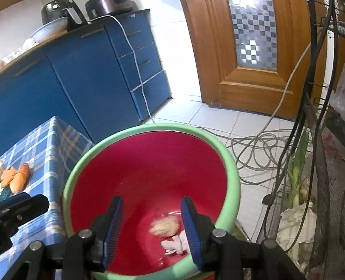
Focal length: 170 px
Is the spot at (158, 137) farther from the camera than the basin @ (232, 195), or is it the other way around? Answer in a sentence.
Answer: Between the spot at (158, 137) and the basin @ (232, 195), the object deeper in the scene is the spot at (158, 137).
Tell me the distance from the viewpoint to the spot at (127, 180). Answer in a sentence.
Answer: From where the picture was taken, the spot at (127, 180) is about 329 mm away.
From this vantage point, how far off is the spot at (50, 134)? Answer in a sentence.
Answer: From the lens, the spot at (50, 134) is about 325 mm away.
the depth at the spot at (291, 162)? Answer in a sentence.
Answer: In this image, the depth of the spot at (291, 162) is roughly 424 mm.
